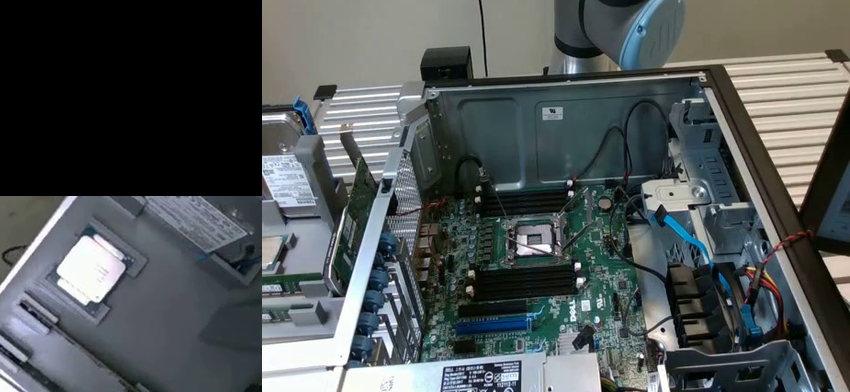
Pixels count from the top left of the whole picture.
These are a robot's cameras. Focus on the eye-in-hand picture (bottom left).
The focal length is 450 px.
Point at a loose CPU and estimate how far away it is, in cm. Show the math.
Pixel: (93, 265)
Edges: (72, 298), (112, 243)
Size in the image = √((112 − 72)² + (298 − 243)²) = 68 px
Real size ≈ 5.2 cm
Distance = focal length × real size / size in the image = 450 × 5.2 / 68 = 34.4 cm
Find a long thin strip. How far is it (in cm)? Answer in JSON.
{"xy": [91, 355], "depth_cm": 35.1}
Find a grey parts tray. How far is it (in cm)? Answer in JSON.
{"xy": [205, 326], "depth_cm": 35.4}
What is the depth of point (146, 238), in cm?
35.8
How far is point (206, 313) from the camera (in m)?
0.36
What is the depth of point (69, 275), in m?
0.34
